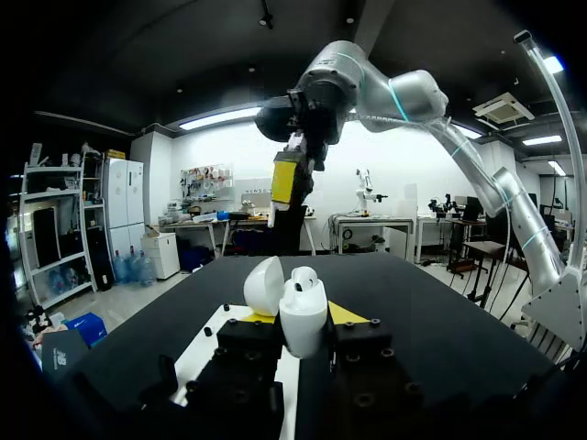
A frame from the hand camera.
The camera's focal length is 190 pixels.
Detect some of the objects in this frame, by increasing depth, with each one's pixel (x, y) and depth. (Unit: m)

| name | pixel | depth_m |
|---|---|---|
| white pegboard | [201, 349] | 0.201 |
| plastic water bottle | [148, 277] | 1.875 |
| white cabinet | [161, 249] | 2.078 |

